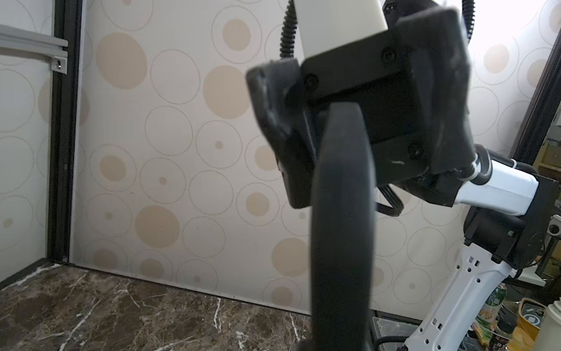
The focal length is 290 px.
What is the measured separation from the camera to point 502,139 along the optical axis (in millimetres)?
625

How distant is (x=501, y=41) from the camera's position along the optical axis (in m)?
0.58

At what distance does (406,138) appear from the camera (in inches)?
5.49

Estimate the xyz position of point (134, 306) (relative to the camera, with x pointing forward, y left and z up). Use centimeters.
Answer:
(64.1, 28.7, -24.9)

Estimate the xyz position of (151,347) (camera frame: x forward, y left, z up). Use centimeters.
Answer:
(55.6, 22.4, -28.7)

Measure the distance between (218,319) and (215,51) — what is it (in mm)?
533

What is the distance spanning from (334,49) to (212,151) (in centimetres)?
59.5

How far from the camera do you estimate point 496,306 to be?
76.3 centimetres

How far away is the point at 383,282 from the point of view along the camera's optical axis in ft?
2.45

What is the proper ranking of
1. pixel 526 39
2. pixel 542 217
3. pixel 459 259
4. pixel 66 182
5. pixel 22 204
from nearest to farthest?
pixel 542 217 → pixel 459 259 → pixel 526 39 → pixel 22 204 → pixel 66 182

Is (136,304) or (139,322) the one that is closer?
(139,322)

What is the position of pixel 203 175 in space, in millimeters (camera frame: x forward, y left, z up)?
(729, 172, -2)

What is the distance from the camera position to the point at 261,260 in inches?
29.94

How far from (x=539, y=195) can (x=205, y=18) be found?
0.67 m

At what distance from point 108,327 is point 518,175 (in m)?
0.71

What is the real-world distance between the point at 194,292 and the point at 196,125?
14.02 inches

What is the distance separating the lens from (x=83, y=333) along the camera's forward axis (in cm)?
56.5

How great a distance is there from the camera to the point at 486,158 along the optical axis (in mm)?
296

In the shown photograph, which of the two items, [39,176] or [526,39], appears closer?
[526,39]

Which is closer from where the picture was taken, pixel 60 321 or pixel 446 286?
pixel 446 286

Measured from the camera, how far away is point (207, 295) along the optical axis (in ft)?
2.31

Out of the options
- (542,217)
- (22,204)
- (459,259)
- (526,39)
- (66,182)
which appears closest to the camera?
(542,217)

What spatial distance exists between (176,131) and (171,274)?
1.118 feet
